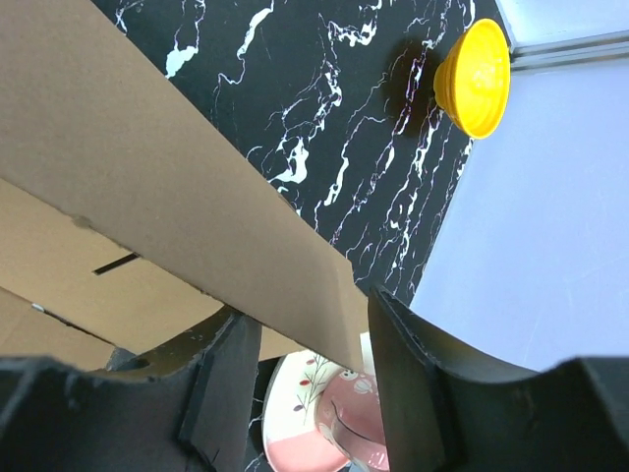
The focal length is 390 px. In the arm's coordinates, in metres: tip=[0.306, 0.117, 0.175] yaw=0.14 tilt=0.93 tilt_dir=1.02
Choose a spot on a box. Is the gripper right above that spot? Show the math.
Box: at (139, 221)
Spot straight below the gripper: (164, 233)
Error right in the picture ≈ -0.060 m
Error up in the picture ≈ 0.034 m
Picture right, in the arm's axes = (cos(yaw), sin(yaw)) = (cos(0.14), sin(0.14)) = (0.990, 0.140)
Picture up, in the arm's axes = (-sin(yaw), cos(yaw)) = (-0.140, 0.990)
Move = error right × picture right + error up × picture up = -0.060 × (0.990, 0.140) + 0.034 × (-0.140, 0.990) = (-0.064, 0.025) m
Target = tip + move = (0.306, 0.117) + (-0.064, 0.025) = (0.242, 0.142) m
Distance to move = √((-0.064)² + 0.025²) = 0.069 m
Lined up (within 0.02 m)? 0.069 ≥ 0.02, so no
